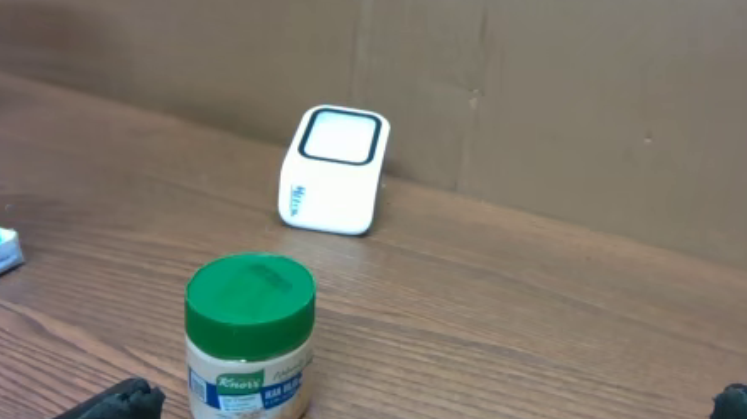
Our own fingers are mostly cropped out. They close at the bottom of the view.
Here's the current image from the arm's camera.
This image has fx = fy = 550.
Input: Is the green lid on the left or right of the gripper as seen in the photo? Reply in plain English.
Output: Left, that's it.
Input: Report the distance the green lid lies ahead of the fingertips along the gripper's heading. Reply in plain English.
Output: I'd say 151 millimetres.
